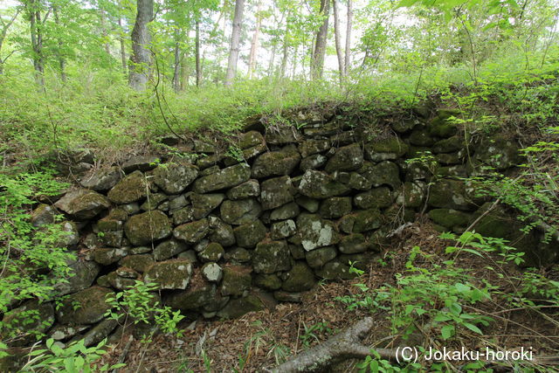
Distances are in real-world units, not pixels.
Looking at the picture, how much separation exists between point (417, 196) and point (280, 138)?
7.19 ft

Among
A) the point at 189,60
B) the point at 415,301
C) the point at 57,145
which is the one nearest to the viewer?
the point at 415,301

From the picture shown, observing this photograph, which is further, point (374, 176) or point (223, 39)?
point (223, 39)

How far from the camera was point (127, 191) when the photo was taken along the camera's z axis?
3.21m

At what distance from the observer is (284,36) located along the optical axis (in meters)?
5.38

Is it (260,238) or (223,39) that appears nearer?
(260,238)

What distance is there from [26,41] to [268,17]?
8.98 m

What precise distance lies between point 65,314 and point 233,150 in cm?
283

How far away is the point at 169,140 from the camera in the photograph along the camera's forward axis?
3623mm

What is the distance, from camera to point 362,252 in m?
3.19

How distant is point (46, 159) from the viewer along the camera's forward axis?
3.35m

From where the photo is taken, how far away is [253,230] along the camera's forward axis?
3.32 meters

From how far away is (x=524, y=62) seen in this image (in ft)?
9.25

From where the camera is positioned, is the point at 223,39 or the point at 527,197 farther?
the point at 223,39

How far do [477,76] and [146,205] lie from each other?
196 inches

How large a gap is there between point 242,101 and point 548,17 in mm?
4363

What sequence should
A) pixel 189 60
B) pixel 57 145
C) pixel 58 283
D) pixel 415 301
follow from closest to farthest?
pixel 415 301, pixel 58 283, pixel 57 145, pixel 189 60

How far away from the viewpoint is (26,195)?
285cm

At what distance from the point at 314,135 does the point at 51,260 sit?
364 cm

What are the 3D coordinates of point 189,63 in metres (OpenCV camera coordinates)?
(-4.10, -5.64, 10.35)

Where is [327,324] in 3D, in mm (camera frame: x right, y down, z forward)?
(580, 1653, 2709)

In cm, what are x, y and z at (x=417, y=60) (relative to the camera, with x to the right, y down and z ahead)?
(210, -192, 345)

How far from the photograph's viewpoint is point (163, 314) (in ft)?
8.98
